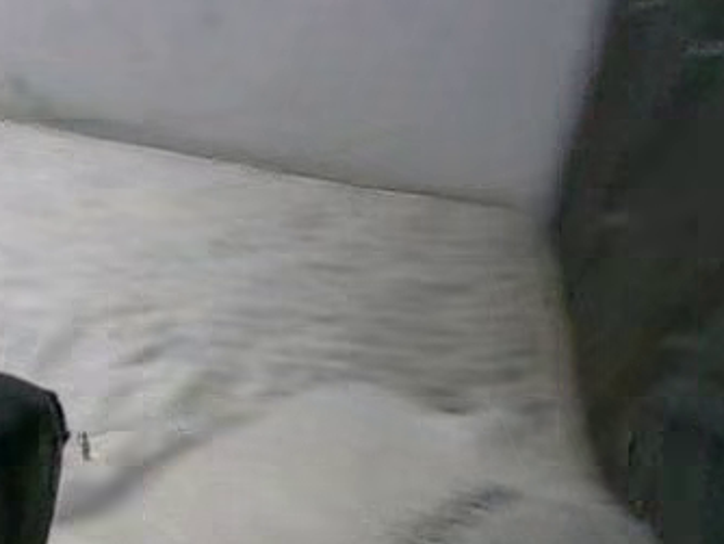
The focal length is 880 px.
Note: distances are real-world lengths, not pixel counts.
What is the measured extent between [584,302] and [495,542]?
0.512 meters

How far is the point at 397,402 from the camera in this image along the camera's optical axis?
63.0cm

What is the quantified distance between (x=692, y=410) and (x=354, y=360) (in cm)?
79.5

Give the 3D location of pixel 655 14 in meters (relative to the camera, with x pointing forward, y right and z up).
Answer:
(0.882, 0.271, 0.238)

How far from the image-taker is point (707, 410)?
92 mm

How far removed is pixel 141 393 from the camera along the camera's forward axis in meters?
0.782

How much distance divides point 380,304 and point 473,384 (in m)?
0.164

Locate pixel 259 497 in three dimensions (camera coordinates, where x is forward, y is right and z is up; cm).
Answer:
(44.8, -5.4, -11.6)

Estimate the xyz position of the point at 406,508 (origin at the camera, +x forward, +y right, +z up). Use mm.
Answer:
(444, 22, -120)

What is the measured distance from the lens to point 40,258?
3.199 ft

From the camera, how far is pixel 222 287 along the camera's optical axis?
97.7 centimetres

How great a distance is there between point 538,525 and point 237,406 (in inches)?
15.25

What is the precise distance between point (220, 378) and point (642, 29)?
21.17 inches

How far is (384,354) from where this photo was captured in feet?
2.952

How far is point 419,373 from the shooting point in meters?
0.880

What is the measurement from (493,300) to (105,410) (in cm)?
47.9

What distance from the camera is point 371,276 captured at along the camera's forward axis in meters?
1.050

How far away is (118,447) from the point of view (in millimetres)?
709
